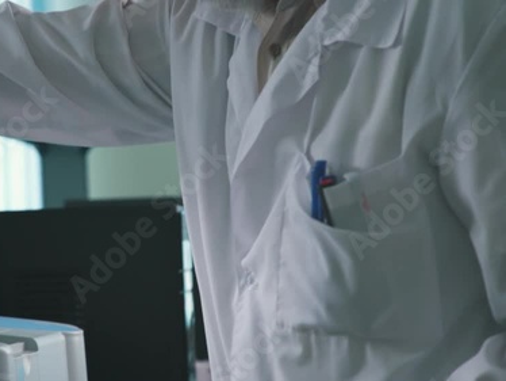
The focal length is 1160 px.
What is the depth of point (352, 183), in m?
0.98
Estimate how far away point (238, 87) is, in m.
1.11
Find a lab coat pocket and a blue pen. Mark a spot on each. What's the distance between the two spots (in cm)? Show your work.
Lab coat pocket: at (357, 269), depth: about 97.6 cm
Blue pen: at (317, 189), depth: about 99.4 cm
Gap across the image: about 7.4 cm
Depth gap = 99.4 - 97.6 = 1.8 cm
Straight-line distance = sqrt(gap across the image^2 + depth gap^2) = sqrt(7.4^2 + 1.8^2) = 7.6 cm
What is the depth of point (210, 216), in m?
1.13
